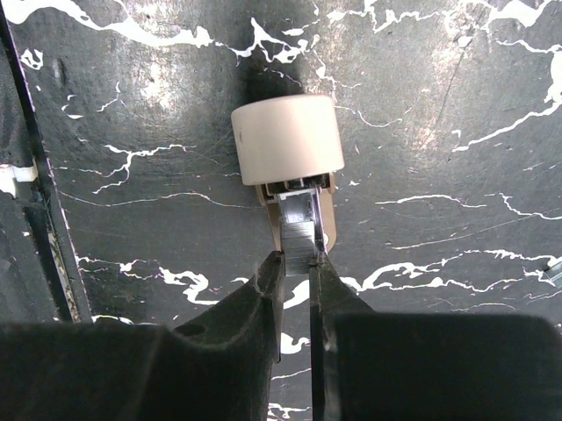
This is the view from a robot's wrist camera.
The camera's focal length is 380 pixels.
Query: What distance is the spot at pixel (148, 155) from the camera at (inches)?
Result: 6
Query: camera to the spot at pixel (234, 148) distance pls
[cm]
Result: 15
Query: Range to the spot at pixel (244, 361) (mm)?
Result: 49
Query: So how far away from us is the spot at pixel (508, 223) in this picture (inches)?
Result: 7
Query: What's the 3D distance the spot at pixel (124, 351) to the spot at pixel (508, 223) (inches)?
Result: 8
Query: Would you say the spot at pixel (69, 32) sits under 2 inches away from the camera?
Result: No
